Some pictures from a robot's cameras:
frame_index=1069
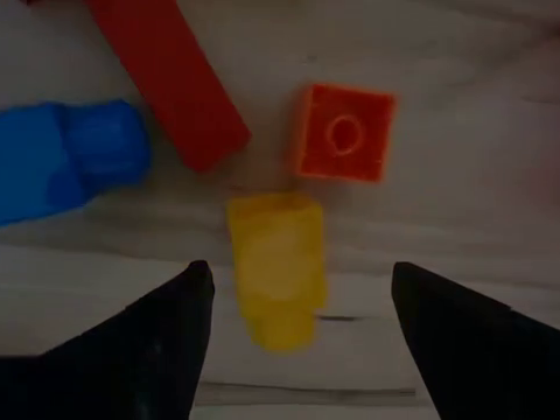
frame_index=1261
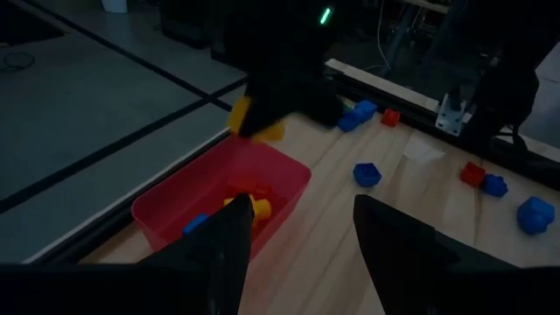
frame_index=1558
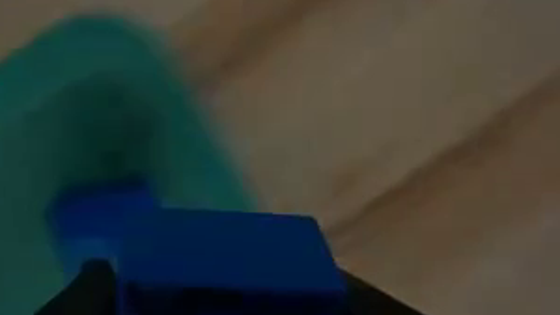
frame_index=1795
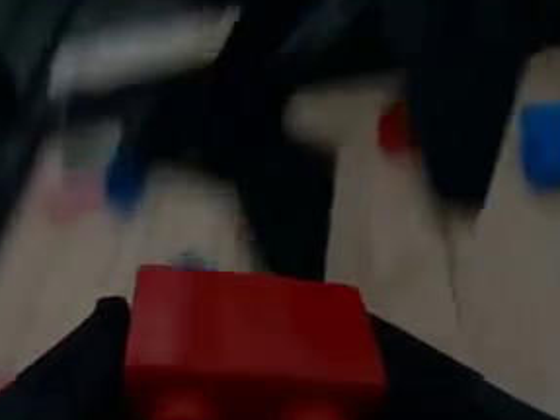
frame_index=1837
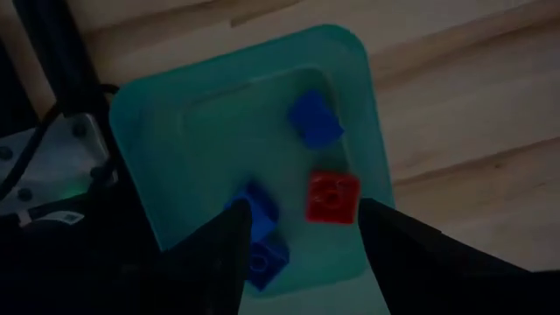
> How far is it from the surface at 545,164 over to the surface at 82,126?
about 12.9 inches
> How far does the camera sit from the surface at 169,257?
about 2.4 inches
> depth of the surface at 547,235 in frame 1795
about 17.8 inches
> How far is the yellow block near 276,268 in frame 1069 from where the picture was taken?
about 5.2 inches
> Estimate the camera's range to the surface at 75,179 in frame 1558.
about 8.0 inches
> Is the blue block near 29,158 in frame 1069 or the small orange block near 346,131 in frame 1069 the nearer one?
the blue block
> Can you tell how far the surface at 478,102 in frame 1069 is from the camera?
about 6.5 inches
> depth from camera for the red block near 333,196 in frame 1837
about 7.5 inches
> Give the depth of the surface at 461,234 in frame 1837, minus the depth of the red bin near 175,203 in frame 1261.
-5.3 inches
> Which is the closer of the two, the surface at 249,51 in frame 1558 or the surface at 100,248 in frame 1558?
the surface at 100,248 in frame 1558
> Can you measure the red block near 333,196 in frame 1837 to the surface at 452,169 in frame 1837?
about 3.8 inches
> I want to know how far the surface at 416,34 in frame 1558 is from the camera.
about 9.3 inches
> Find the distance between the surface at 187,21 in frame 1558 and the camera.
about 8.3 inches
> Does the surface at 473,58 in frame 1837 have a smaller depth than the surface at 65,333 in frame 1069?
no
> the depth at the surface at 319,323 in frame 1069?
about 6.9 inches
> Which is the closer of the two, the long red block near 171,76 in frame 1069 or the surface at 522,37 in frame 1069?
the long red block near 171,76 in frame 1069
